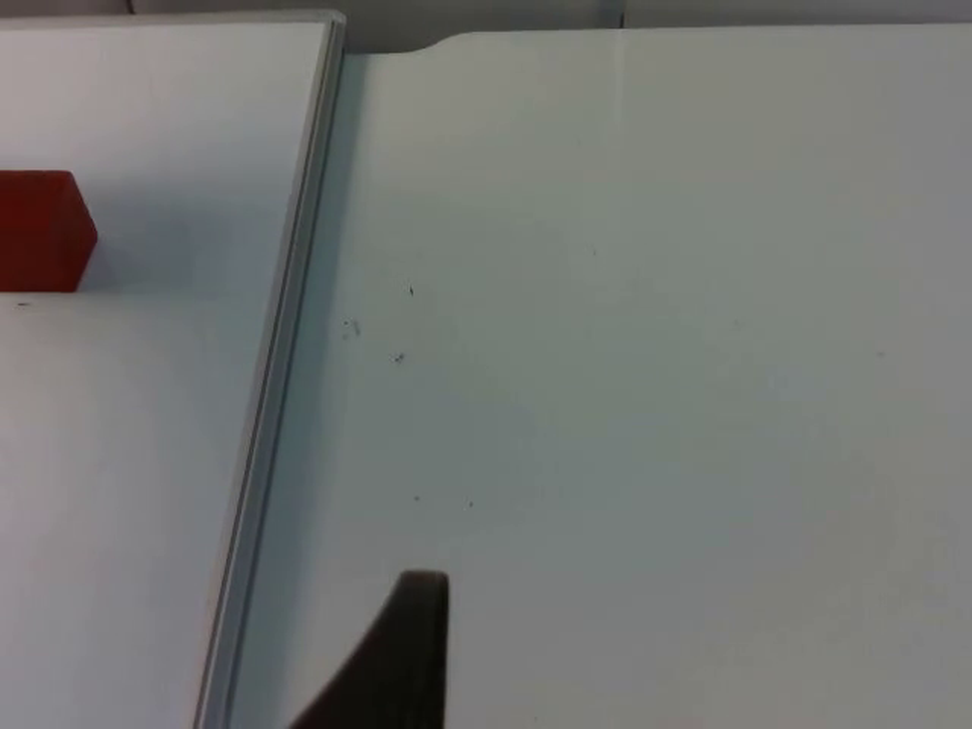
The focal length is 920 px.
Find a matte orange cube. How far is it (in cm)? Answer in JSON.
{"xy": [49, 236], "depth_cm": 50.6}
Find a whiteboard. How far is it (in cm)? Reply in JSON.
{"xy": [176, 120], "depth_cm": 64.8}
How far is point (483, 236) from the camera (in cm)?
57.8
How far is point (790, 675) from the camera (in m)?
0.39
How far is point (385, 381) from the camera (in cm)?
50.4
